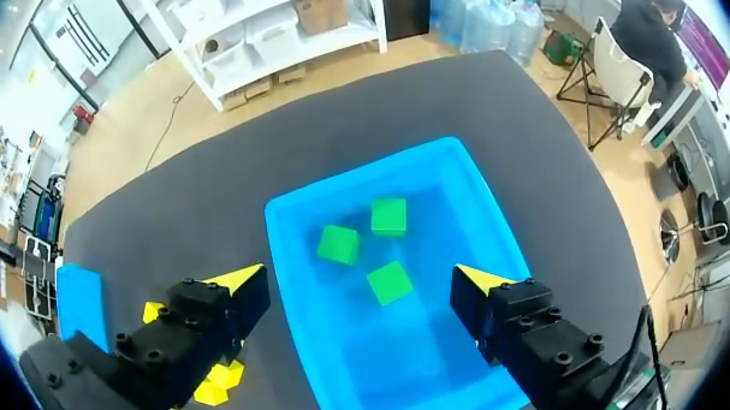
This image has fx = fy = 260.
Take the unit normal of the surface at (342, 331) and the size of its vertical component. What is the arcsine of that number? 87 deg.
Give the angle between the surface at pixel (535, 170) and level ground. 0 deg.
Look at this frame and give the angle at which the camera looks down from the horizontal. 69 deg.
